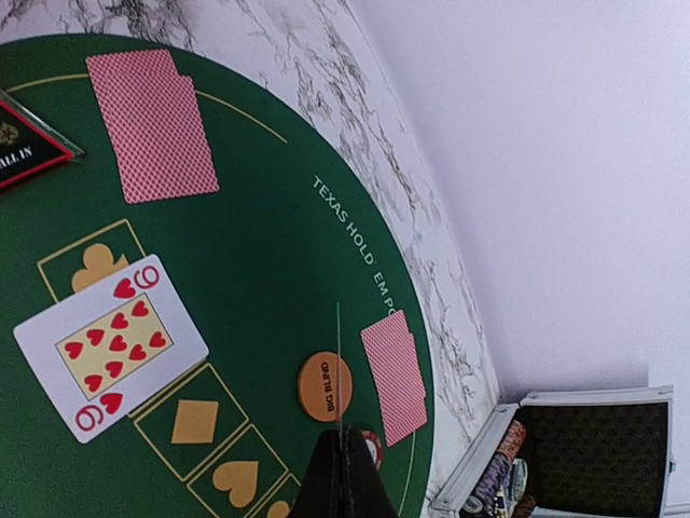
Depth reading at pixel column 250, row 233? 23.5 cm
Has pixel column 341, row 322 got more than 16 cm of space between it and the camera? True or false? true
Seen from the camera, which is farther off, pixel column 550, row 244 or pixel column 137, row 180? pixel column 550, row 244
